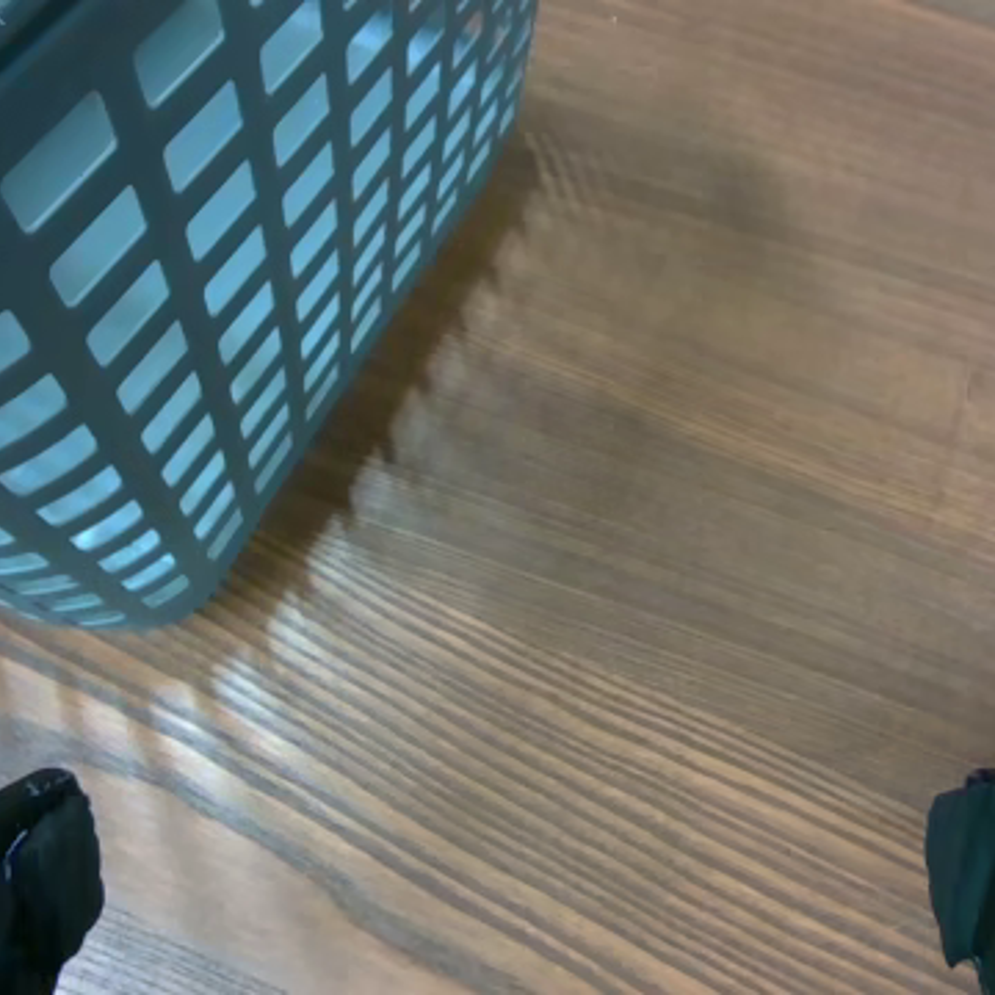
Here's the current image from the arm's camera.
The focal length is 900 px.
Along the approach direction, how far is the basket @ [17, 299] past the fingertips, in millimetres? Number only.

94

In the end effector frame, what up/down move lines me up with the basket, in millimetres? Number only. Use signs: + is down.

-33

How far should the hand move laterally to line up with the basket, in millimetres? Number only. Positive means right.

-94

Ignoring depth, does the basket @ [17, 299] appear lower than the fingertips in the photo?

no

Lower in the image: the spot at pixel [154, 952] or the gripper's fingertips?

the spot at pixel [154, 952]

